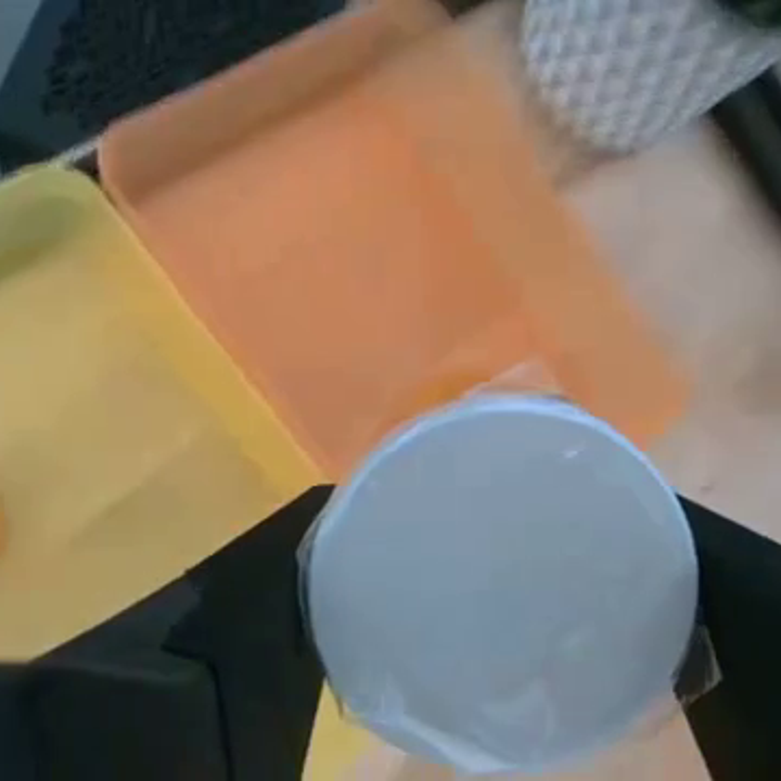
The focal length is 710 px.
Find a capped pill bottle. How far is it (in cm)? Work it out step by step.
Position in the image: (500, 569)
Edges: (323, 667), (681, 511)
Span in the image = sqrt((681 - 323)^2 + (667 - 511)^2) = 391 px
True span ≈ 4.6 cm
Distance = focal length * true span / span in the image = 710 * 4.6 / 391 = 8.4 cm
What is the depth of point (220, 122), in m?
0.33
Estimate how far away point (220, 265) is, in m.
0.35
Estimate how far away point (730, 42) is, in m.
0.35
